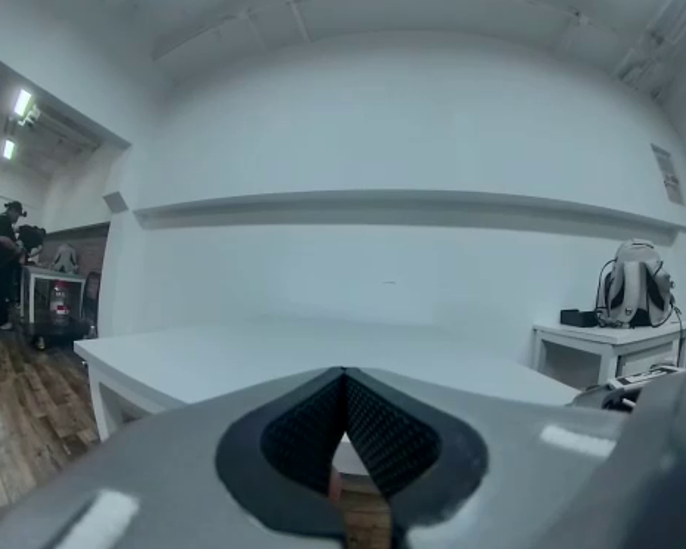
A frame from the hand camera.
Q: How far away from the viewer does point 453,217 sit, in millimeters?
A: Its depth is about 1151 mm.
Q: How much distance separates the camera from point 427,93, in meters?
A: About 1.076 m.
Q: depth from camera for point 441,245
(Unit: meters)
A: 1.157 m or so.
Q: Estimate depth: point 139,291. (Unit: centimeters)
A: Around 158.1 cm.
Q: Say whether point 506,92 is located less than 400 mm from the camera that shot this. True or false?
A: False
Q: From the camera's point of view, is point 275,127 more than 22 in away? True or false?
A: True
